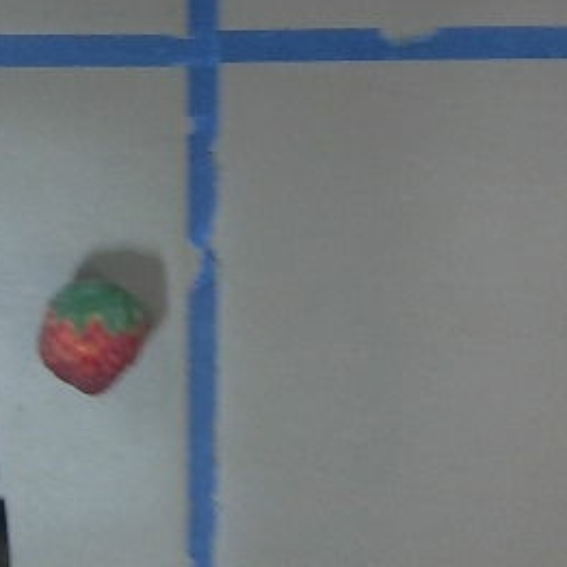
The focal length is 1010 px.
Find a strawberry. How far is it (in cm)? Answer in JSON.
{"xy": [96, 325], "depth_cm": 29.5}
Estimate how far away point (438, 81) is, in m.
0.304
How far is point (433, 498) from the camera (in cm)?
32.8
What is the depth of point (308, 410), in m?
0.324
